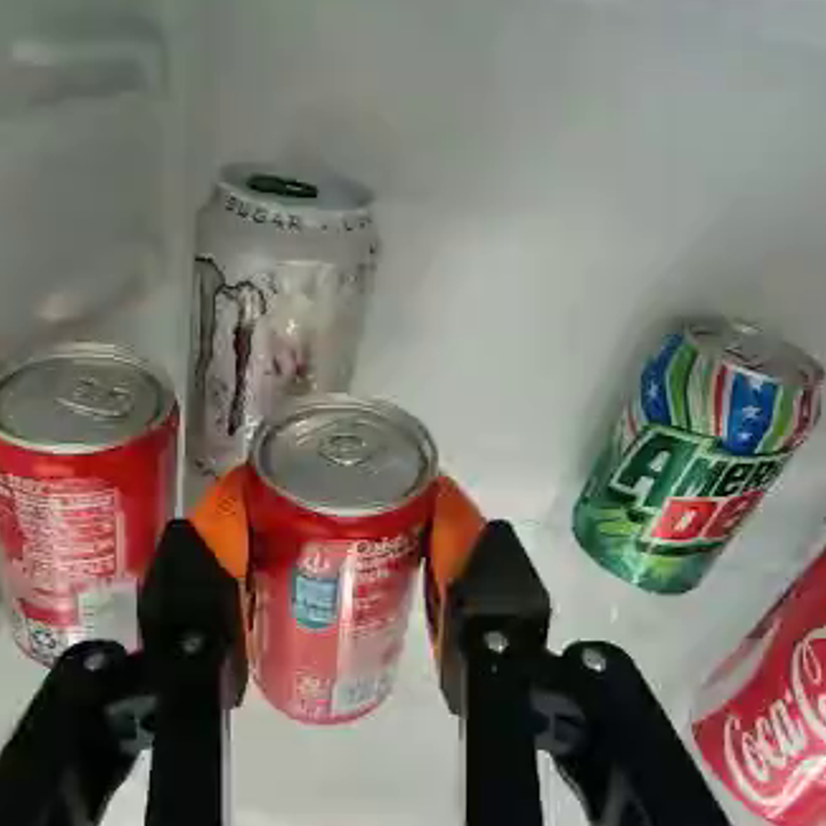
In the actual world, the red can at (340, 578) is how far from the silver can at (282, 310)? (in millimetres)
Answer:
The silver can at (282, 310) lies at a distance from the red can at (340, 578) of about 100 mm.
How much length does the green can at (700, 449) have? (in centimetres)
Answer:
The real-world length of the green can at (700, 449) comes to approximately 13 cm.
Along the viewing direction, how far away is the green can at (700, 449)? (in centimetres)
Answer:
In camera coordinates, the green can at (700, 449) has a depth of 24 cm.
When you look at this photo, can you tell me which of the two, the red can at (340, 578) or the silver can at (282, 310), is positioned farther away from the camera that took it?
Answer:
From the camera's viewpoint, the farther of the red can at (340, 578) and the silver can at (282, 310) is the silver can.
